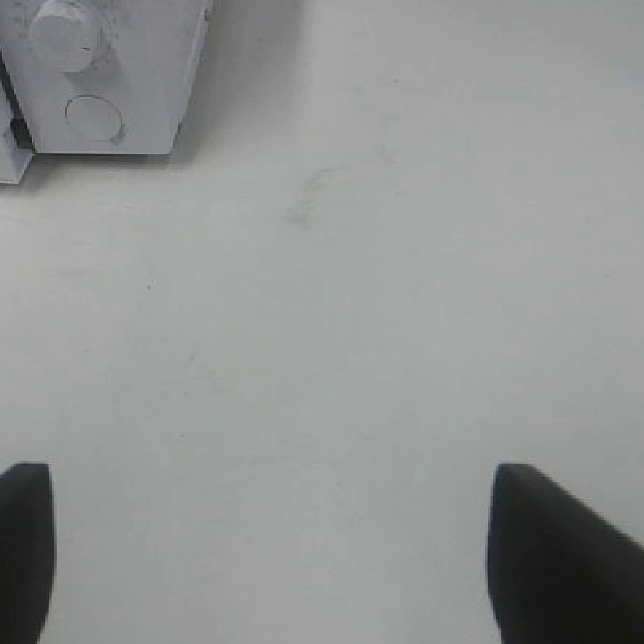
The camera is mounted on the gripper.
Q1. Given the gripper's current pointing direction, how far ahead of the fingertips is the microwave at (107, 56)?
A1. Still 38.8 cm.

Q2. What translation, sideways and vertical only, points the jaws at the microwave?
A2. Shift 8.9 cm left and 4.5 cm up.

